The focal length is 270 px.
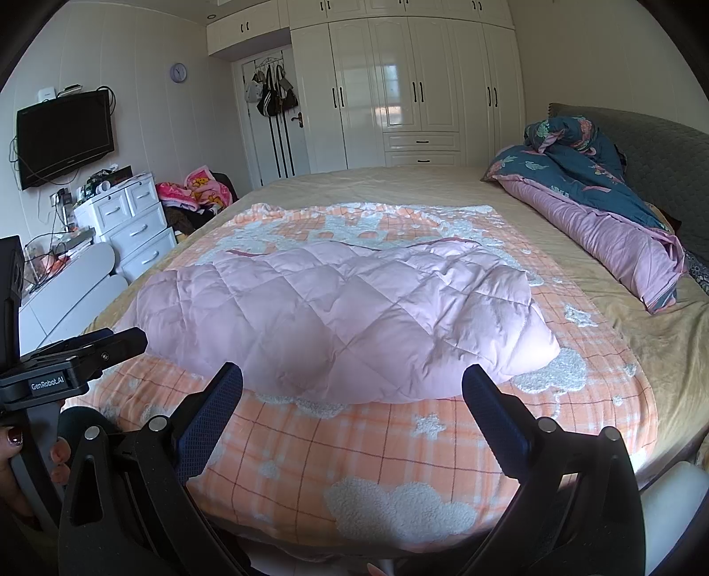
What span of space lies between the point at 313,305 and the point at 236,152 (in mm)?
3463

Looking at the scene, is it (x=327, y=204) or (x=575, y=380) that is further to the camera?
(x=327, y=204)

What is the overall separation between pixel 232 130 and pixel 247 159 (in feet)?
1.647

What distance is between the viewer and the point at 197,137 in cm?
210.8

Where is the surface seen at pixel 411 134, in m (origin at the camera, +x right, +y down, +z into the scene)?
(0.598, -1.576, 2.376)

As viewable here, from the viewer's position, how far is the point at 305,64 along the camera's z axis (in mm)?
2003

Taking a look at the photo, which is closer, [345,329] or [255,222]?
[345,329]

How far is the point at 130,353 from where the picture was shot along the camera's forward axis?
0.433ft

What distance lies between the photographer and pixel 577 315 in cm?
34.3

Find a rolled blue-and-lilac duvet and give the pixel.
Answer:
(589,195)

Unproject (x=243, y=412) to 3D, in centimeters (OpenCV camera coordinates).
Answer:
(-13.6, 15.0, 29.4)

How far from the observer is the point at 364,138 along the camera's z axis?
8.052 feet

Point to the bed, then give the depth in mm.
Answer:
(398, 181), 1284 mm

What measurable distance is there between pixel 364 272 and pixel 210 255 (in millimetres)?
568

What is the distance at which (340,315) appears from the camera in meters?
0.283

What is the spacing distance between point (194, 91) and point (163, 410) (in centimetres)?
305.5

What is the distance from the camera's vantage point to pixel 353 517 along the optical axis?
0.631 feet

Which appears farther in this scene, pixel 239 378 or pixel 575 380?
pixel 575 380

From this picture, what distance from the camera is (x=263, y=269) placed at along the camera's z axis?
362mm
